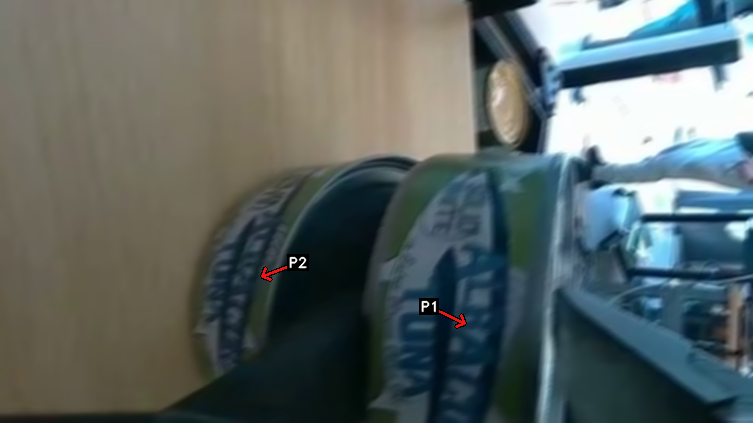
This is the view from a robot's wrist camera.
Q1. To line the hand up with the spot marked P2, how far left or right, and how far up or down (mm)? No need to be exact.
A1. 44 millimetres left, 7 millimetres up

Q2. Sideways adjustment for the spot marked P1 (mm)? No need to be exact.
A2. 3 millimetres left

